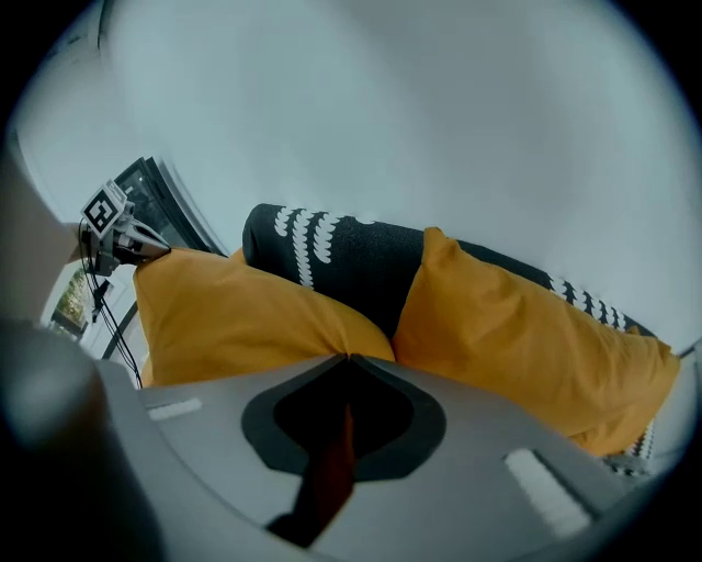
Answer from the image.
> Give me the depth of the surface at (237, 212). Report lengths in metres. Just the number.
0.547
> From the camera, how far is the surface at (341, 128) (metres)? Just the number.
0.210
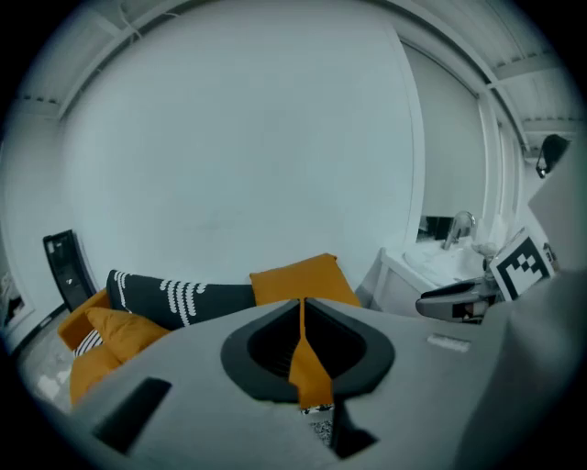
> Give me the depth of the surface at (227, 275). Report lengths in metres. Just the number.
0.596
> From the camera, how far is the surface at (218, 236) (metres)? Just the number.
0.546
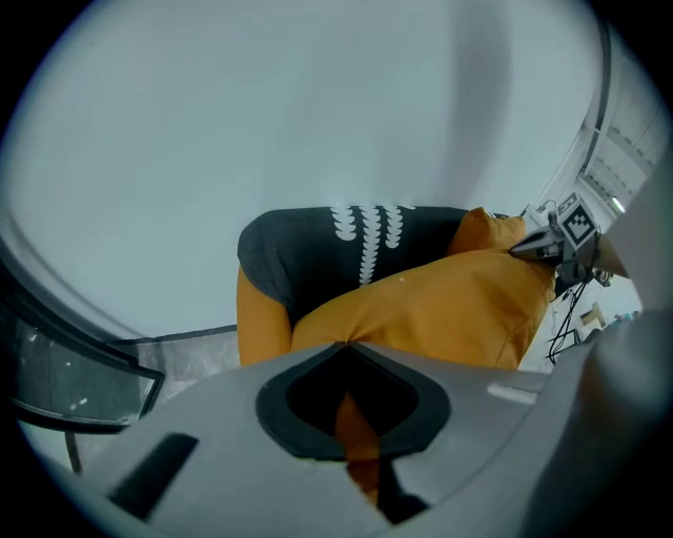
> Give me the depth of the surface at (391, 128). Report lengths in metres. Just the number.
0.229
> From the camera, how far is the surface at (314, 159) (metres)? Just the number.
0.240
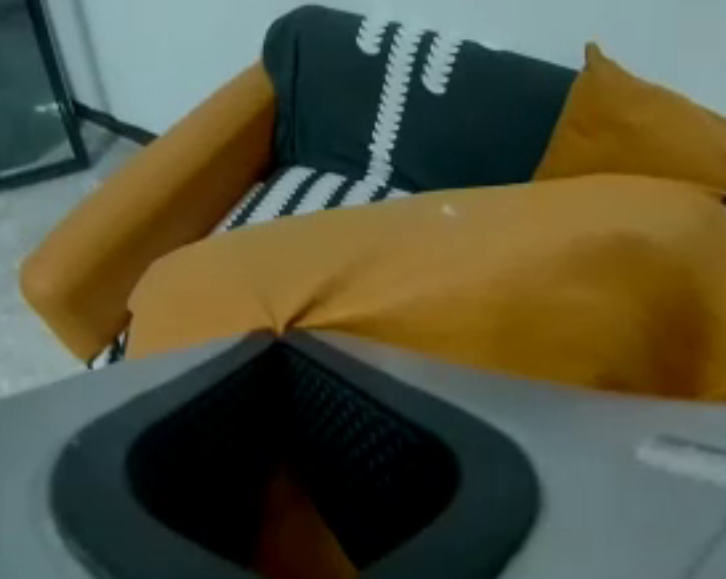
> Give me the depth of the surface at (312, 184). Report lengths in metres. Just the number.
0.753
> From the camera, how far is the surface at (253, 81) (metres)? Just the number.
0.634
